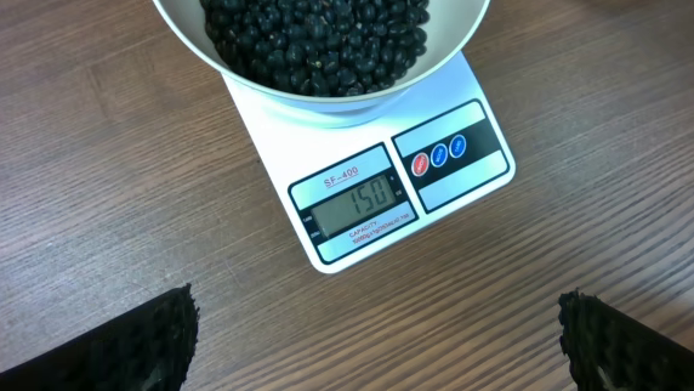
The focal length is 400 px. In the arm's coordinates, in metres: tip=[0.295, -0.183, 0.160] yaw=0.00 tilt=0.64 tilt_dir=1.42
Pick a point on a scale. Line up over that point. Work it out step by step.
Scale: pixel (466, 153)
Going straight down, the gripper lands at: (357, 267)
Gap right in the picture ≈ 0.072 m
Gap up in the picture ≈ 0.077 m
Picture right, in the arm's axes = (cos(yaw), sin(yaw)) = (cos(0.00), sin(0.00)) = (1.000, 0.000)
Picture up, in the arm's axes = (-sin(yaw), cos(yaw)) = (0.000, 1.000)
Move = gap right * picture right + gap up * picture up = 0.072 * (1.000, 0.000) + 0.077 * (0.000, 1.000) = (0.072, 0.077) m
Goal = tip + move = (0.295, -0.183) + (0.072, 0.077) = (0.367, -0.106) m
Length of the move = sqrt(0.072^2 + 0.077^2) = 0.105 m
Lined up to begin with (within 0.02 m)? 0.105 >= 0.02, so no
